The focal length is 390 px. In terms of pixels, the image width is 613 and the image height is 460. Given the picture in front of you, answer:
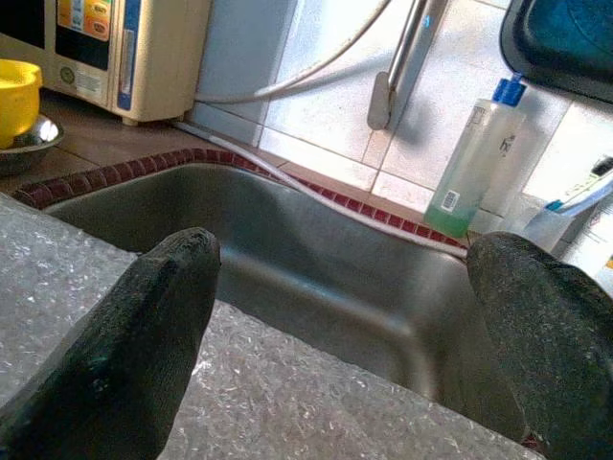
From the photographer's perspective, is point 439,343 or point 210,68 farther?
point 210,68

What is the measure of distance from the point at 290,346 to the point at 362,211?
34.3 cm

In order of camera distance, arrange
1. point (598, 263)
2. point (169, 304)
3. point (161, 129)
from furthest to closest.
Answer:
1. point (161, 129)
2. point (598, 263)
3. point (169, 304)

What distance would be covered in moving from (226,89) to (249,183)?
0.547ft

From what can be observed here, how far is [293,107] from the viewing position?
1.863 ft

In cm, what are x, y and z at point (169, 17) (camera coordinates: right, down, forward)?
(-15.8, -23.4, 44.1)

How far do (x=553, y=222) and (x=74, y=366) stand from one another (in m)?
0.510

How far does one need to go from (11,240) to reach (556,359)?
218 mm

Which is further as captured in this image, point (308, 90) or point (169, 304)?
point (308, 90)

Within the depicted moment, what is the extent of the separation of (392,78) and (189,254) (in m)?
0.473

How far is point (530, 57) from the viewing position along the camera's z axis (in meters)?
0.440

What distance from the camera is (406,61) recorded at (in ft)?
1.639

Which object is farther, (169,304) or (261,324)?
(261,324)

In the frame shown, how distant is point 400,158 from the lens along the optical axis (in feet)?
1.808

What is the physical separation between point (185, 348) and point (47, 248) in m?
0.149

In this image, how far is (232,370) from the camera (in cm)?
16.0

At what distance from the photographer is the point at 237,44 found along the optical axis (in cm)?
56.1

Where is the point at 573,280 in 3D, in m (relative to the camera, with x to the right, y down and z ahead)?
(0.050, 0.011, 0.073)

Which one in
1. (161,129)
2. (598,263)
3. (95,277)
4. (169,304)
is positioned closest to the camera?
(169,304)

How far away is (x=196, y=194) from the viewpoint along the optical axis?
50.6 centimetres

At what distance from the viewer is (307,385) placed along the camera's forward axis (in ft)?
0.540

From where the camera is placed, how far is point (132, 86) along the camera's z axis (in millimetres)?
446

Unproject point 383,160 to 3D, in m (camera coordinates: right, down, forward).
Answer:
(0.109, -0.089, 0.558)
